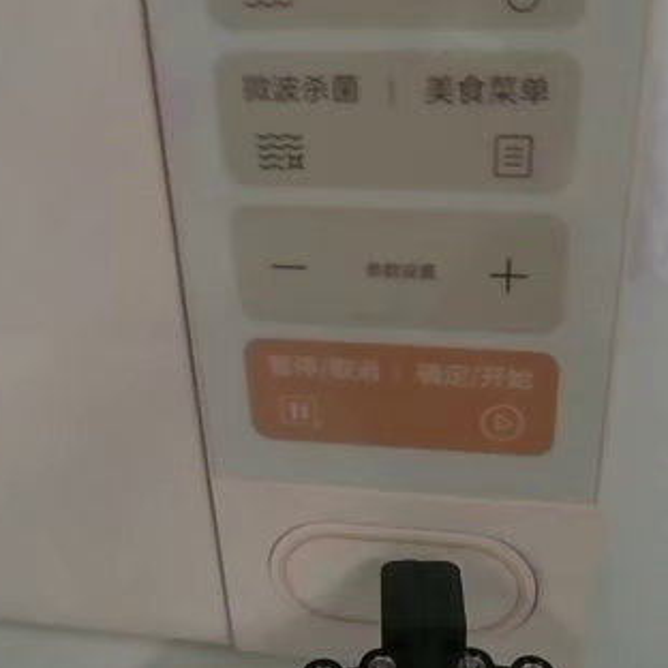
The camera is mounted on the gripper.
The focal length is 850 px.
true length of the button at 324,266 = 5.6cm.
